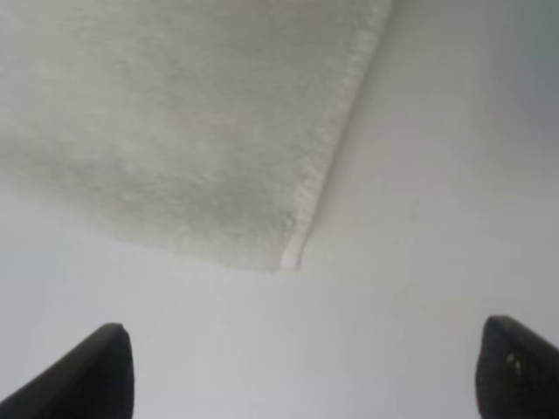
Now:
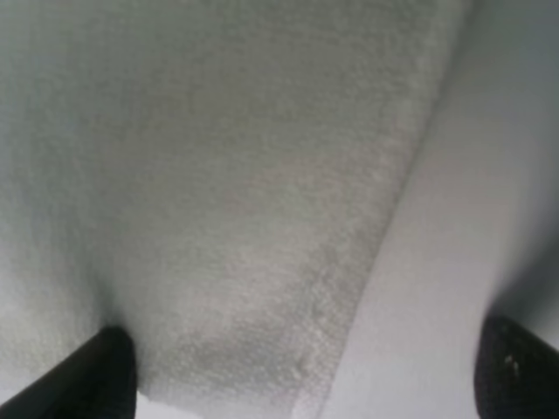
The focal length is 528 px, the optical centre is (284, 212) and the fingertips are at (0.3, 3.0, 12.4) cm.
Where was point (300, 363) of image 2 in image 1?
[291, 213]
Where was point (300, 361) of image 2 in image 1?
[291, 212]
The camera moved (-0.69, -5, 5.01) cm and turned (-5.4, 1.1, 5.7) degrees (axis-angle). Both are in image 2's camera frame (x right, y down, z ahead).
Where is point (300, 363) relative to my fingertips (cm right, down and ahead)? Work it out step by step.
Match in image 1: (291, 213)
Lens distortion: small
With the camera's turn undone = (291, 213) rotated by (5.4, -1.1, -5.7) degrees = (278, 163)
Parallax in y = 163 - 363 = -200 px
Pixels from centre = 163 - 212 = -49 px
Depth = (focal length × move down - pixels from centre × move ahead) / parallax = (528 × (-5) - (-49) × 5.01) / (-200) = (-2640 - (-245.49)) / (-200) = -2394.51 / (-200) = 12.0 cm
Right of the camera = (x - centre x) × depth / focal length = (300 - 284) × 12.0 / 528 = 0.4 cm
Down from the camera = (y - centre y) × depth / focal length = (363 - 212) × 12.0 / 528 = 3.4 cm
Offset = (right, down, depth) - fingertips = (0.4, 3.4, 12.0) - (0.3, 3.0, 12.4) = (0.1, 0.4, -0.4) cm
Between the fingers? yes
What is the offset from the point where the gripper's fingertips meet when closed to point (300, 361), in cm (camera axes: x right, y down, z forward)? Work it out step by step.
Match in image 1: (291, 212)
Lens distortion: small
With the camera's turn undone = (291, 212) rotated by (5.4, -1.1, -5.7) degrees = (278, 162)
Parallax in y = 162 - 361 = -199 px
Pixels from centre = 162 - 212 = -50 px
Depth = (focal length × move down - pixels from centre × move ahead) / parallax = (528 × (-5) - (-50) × 5.01) / (-199) = (-2640 - (-250.5)) / (-199) = -2389.5 / (-199) = 12.0 cm
Right of the camera = (x - centre x) × depth / focal length = (300 - 284) × 12.0 / 528 = 0.4 cm
Down from the camera = (y - centre y) × depth / focal length = (361 - 212) × 12.0 / 528 = 3.4 cm
Offset = (right, down, depth) - fingertips = (0.4, 3.4, 12.0) - (0.3, 3.0, 12.4) = (0.1, 0.4, -0.4) cm
Between the fingers? yes
